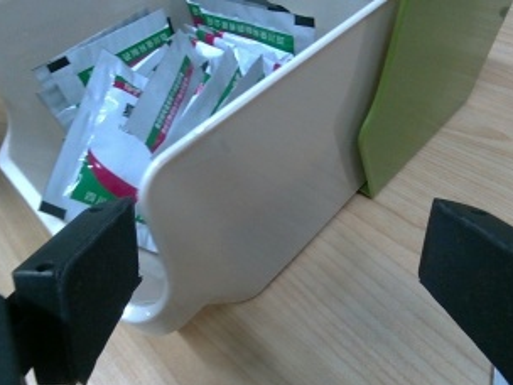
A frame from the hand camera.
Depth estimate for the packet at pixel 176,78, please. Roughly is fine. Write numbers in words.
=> sixteen centimetres
